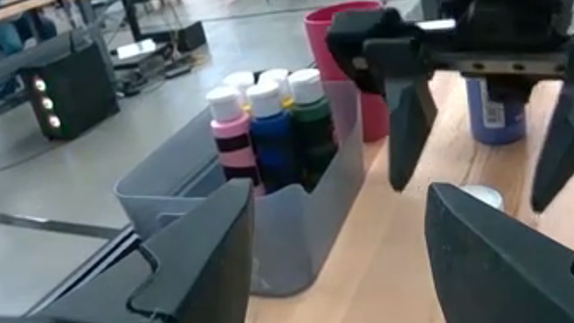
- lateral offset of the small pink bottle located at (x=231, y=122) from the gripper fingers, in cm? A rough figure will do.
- Left: 6 cm
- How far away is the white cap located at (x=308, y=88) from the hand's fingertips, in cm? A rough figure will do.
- 32 cm
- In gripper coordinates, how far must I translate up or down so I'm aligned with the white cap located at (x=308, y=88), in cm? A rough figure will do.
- Down: 7 cm
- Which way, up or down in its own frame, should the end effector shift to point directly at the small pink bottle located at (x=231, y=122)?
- Down
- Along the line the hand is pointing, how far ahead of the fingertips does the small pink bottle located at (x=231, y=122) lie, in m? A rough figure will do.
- 0.33 m
